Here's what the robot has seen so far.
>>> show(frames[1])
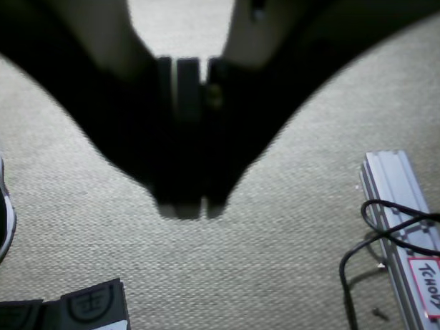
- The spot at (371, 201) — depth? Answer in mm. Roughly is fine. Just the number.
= 598
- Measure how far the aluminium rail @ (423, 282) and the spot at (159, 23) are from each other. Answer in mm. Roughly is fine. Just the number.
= 804
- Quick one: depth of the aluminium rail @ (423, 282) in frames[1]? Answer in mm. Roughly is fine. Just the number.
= 504
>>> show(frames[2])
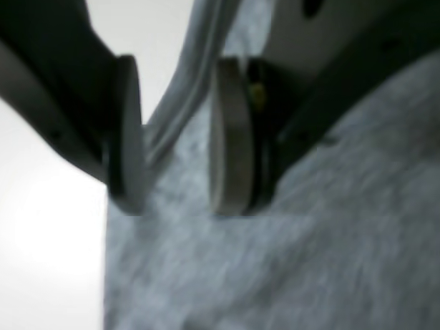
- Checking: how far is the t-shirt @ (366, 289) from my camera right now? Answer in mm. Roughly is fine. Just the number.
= 201
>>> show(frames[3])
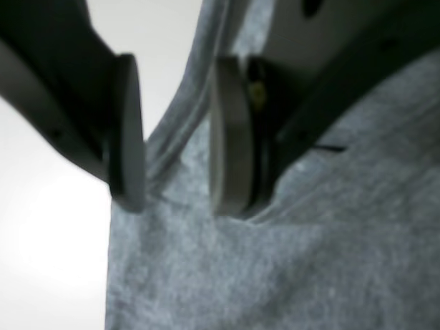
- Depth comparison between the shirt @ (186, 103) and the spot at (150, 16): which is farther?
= spot at (150, 16)
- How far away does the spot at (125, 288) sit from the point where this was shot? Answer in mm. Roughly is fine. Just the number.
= 228
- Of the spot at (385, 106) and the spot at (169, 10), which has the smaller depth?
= spot at (385, 106)
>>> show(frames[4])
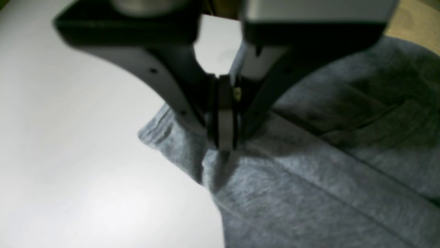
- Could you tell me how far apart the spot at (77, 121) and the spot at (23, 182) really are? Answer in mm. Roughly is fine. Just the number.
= 82
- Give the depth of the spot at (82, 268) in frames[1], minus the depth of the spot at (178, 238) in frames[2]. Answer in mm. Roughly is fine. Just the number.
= 327
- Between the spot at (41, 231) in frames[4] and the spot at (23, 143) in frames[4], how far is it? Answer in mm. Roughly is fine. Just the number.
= 114
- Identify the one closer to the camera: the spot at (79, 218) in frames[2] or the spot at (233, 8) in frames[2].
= spot at (233, 8) in frames[2]
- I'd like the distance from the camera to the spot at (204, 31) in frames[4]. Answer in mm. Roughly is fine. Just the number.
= 244
